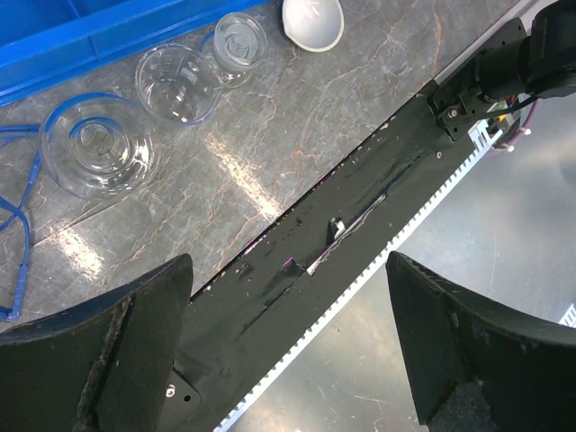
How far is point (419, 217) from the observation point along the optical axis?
1.439ft

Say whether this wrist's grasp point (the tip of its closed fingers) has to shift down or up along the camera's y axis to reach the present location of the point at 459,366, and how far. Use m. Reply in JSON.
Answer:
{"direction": "down", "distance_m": 0.017}

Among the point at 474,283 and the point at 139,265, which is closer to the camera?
the point at 139,265

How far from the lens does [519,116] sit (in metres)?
0.503

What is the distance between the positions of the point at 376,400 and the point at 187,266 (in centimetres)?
38.6

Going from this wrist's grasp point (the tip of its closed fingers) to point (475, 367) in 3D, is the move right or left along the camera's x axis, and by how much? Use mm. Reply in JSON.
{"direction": "right", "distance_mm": 42}

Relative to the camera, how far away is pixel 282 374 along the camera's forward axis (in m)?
0.377

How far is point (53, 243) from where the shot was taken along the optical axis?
0.929 ft

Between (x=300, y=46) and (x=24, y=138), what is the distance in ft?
0.836

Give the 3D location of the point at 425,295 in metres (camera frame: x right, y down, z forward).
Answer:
(0.039, 0.023, 0.105)

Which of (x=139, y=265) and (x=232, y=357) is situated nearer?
(x=139, y=265)

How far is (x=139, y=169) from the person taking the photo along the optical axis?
0.992 feet

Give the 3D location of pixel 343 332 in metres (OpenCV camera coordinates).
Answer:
(0.058, 0.132, 0.405)

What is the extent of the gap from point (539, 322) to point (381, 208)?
0.340 meters

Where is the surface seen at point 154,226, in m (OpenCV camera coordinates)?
(-0.124, 0.008, 0.314)

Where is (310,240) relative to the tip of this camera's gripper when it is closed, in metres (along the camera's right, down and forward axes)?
(0.021, 0.006, 0.230)

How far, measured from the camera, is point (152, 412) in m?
0.106

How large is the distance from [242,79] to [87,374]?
311 millimetres

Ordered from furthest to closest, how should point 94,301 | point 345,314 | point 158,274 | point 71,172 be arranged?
point 345,314
point 71,172
point 158,274
point 94,301

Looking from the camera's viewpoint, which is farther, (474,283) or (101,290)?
(474,283)

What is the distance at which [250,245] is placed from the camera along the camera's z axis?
0.354m

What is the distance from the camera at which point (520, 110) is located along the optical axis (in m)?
0.503

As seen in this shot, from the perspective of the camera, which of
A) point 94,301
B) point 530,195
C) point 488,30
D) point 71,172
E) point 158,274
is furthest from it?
point 530,195

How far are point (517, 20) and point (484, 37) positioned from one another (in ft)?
0.199

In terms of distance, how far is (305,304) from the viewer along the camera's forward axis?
381mm

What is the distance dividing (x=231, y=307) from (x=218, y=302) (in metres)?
0.015

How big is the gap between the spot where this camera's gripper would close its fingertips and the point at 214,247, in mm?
203
